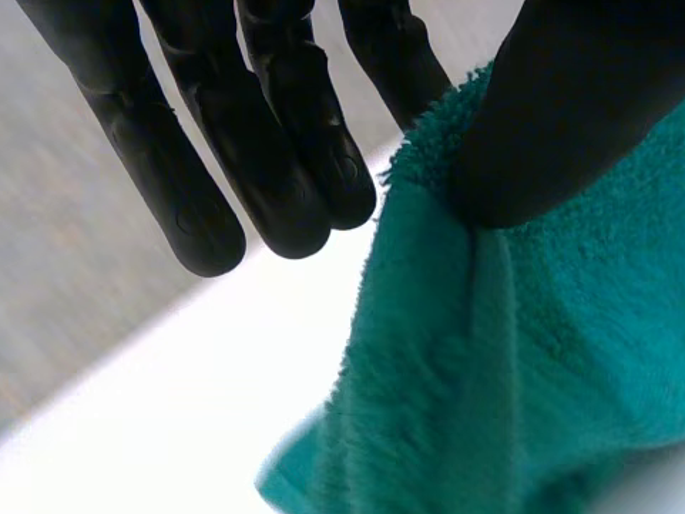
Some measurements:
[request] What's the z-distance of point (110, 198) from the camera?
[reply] Roughly 656 millimetres.
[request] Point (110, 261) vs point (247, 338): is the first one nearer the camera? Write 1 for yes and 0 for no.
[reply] 0
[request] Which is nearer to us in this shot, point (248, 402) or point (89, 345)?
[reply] point (248, 402)
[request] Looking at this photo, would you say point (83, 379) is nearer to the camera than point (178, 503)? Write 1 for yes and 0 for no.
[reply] 0
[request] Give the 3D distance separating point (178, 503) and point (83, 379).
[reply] Roughly 379 millimetres in a straight line.
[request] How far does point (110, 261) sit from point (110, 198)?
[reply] About 75 millimetres, straight-line.
